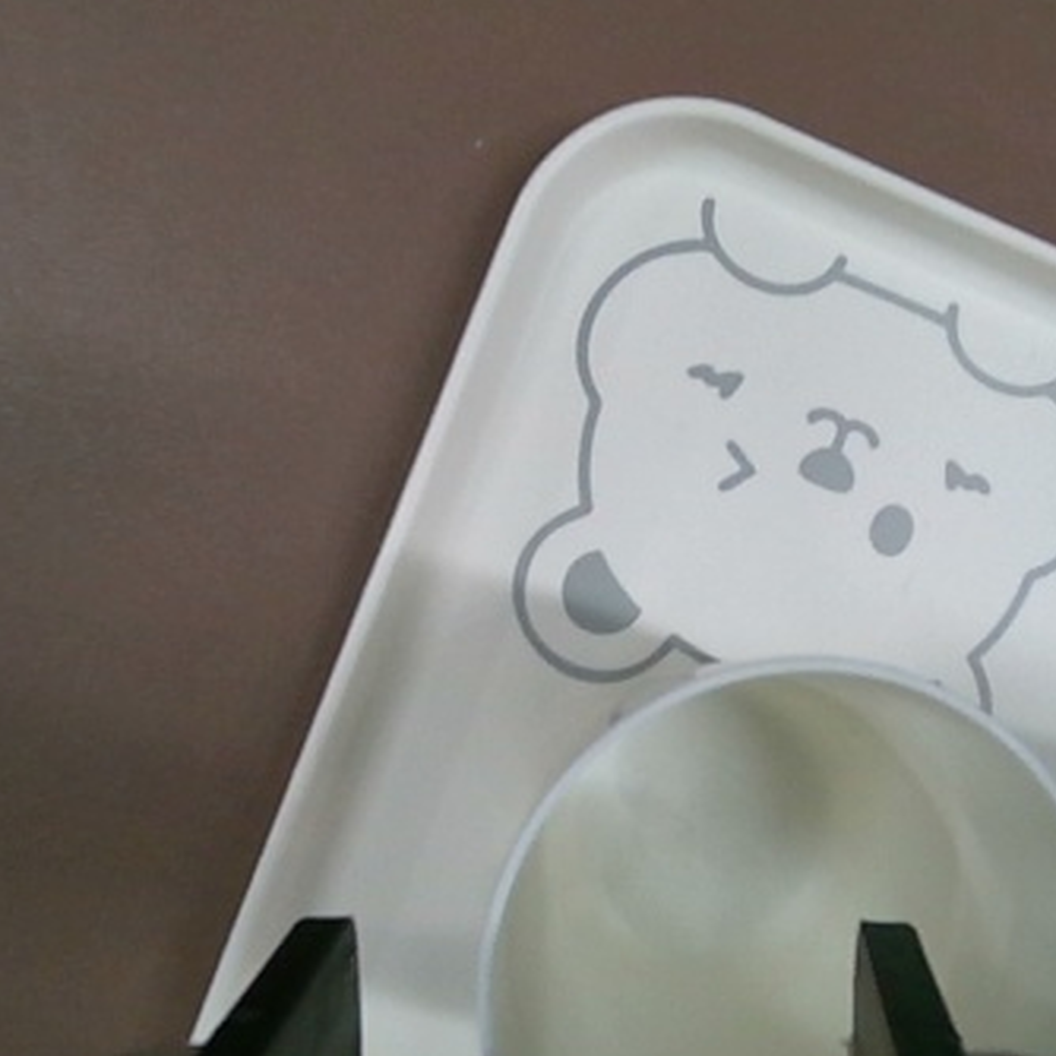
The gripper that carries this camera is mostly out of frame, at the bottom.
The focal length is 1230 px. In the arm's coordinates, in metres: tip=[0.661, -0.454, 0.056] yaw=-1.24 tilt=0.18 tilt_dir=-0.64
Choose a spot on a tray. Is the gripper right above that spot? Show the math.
Tray: at (779, 406)
Where the gripper would land: (582, 925)
Offset right in the picture ≈ 0.039 m
Offset up in the picture ≈ 0.089 m
Picture right, in the arm's axes = (cos(yaw), sin(yaw)) = (cos(-1.24), sin(-1.24)) = (0.325, -0.946)
Picture up, in the arm's axes = (-sin(yaw), cos(yaw)) = (0.946, 0.325)
Move = offset right × picture right + offset up × picture up = 0.039 × (0.325, -0.946) + 0.089 × (0.946, 0.325) = (0.097, -0.008) m
Goal = tip + move = (0.661, -0.454) + (0.097, -0.008) = (0.758, -0.462) m
Length of the move = √(0.097² + (-0.008)²) = 0.097 m
Lined up (within 0.02 m)? 0.097 ≥ 0.02, so no
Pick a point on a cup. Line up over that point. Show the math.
Cup: at (693, 880)
Where the gripper would land: (582, 925)
Offset right in the picture ≈ 0.021 m
Offset up in the picture ≈ 0.003 m
Picture right, in the arm's axes = (cos(yaw), sin(yaw)) = (cos(-1.24), sin(-1.24)) = (0.325, -0.946)
Picture up, in the arm's axes = (-sin(yaw), cos(yaw)) = (0.946, 0.325)
Move = offset right × picture right + offset up × picture up = 0.021 × (0.325, -0.946) + 0.003 × (0.946, 0.325) = (0.010, -0.019) m
Goal = tip + move = (0.661, -0.454) + (0.010, -0.019) = (0.671, -0.473) m
Length of the move = √(0.010² + (-0.019)²) = 0.021 m
Lined up before the move (within 0.02 m)? 0.021 ≥ 0.02, so no
